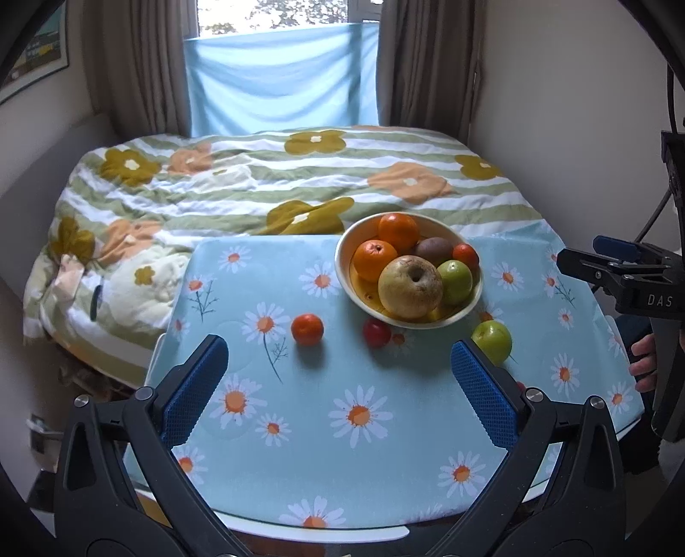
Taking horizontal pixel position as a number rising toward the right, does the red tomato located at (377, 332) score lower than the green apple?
yes

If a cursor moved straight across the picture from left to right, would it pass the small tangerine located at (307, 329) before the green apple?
yes

